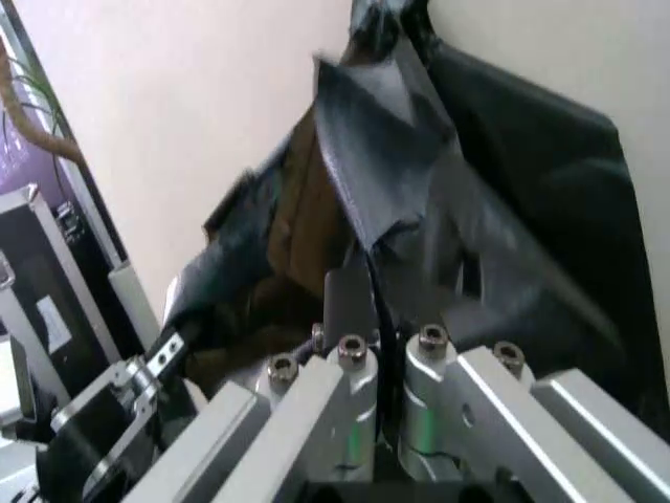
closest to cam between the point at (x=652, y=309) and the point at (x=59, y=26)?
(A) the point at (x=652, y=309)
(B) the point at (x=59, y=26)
(A) the point at (x=652, y=309)

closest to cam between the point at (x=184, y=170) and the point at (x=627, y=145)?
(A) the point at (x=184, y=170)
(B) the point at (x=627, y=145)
(B) the point at (x=627, y=145)

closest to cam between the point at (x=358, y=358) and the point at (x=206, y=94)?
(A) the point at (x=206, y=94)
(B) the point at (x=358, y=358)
(B) the point at (x=358, y=358)

